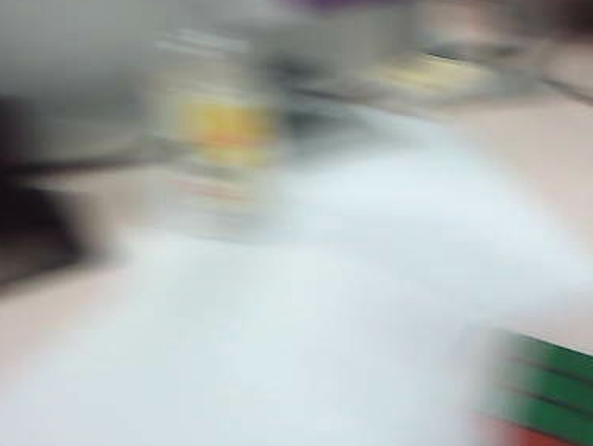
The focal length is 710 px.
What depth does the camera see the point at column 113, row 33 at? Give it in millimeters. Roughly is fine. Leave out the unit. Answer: 581
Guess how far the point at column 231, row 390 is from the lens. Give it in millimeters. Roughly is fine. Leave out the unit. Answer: 391
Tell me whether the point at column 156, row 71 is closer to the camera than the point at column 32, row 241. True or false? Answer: False.
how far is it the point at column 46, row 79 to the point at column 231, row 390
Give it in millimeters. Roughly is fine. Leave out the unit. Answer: 317
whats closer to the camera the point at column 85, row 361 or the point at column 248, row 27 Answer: point at column 85, row 361
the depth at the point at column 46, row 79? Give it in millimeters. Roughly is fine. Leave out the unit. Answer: 573
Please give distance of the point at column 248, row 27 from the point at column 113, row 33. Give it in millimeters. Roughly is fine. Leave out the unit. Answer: 116
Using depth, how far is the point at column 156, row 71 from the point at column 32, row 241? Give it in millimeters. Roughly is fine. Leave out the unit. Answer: 181
